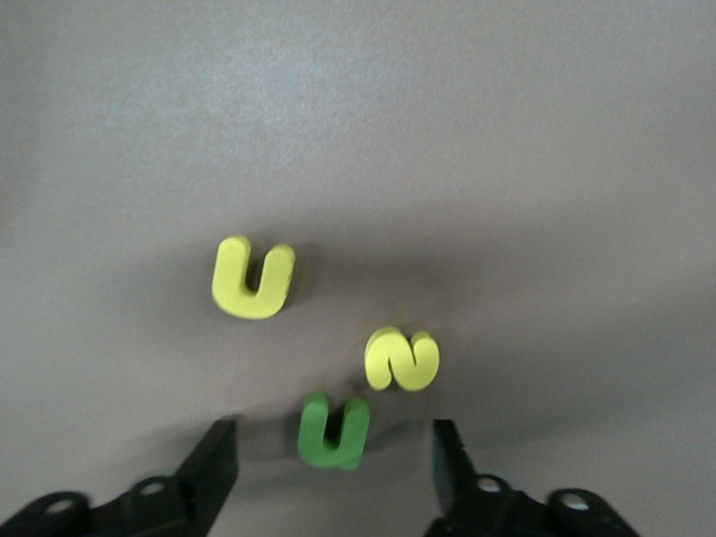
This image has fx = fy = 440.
Operator: Distance from the spot at pixel [582, 157] to the spot at pixel [643, 142] in cm? Reply in plain English.
Robot: About 2.2cm.
Operator: Depth reading at the spot at pixel [350, 326] in cm? Reply in plain English.
Robot: About 14.8cm from the camera.
Operator: What is the distance between the spot at pixel [45, 198] and the spot at pixel [118, 66], measured point to point in cm? Reply in plain English.
Robot: Close to 4.6cm.
Operator: Range to the spot at pixel [35, 157] in cm? Reply in plain English.
Robot: Maybe 12.9cm.
